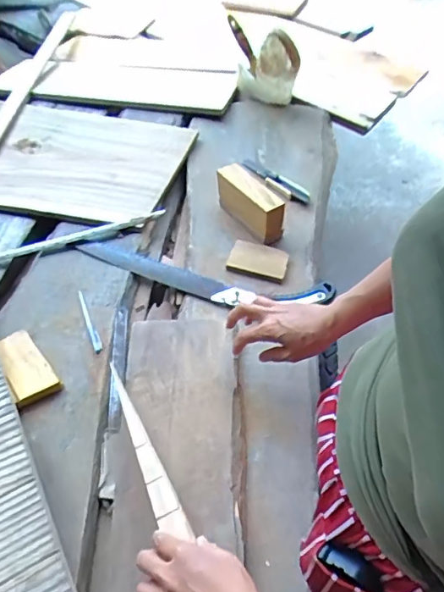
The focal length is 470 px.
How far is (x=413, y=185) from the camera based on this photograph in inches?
70.14

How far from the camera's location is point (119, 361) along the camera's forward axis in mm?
727

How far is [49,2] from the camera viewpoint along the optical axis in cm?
217.3

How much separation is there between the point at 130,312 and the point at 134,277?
63 mm

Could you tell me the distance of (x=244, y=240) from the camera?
855 mm

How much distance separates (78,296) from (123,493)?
33.8 centimetres

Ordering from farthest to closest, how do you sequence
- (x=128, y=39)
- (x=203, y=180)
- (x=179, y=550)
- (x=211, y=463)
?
(x=128, y=39) > (x=203, y=180) > (x=211, y=463) > (x=179, y=550)

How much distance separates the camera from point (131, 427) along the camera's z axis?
612 mm

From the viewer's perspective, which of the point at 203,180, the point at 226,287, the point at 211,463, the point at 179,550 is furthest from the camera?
the point at 203,180

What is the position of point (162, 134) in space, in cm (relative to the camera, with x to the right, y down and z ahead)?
(-12.8, -34.9, 100.8)

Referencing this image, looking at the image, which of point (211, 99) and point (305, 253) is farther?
point (211, 99)

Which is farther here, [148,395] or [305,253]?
[305,253]

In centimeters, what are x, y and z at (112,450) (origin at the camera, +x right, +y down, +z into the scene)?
(-14.8, 20.7, 63.6)

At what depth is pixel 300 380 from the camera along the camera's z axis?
69.8 cm

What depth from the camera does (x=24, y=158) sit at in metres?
1.019

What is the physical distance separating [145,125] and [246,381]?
63.9cm

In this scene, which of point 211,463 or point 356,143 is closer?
point 211,463

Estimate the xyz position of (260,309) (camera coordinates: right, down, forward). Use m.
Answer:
(0.050, 0.018, 0.630)

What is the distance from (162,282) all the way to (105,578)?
442 millimetres

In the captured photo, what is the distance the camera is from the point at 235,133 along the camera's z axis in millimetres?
1067

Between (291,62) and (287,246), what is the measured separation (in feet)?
1.439

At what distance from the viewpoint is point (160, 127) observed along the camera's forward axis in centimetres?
102.8

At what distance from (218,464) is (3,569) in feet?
0.858
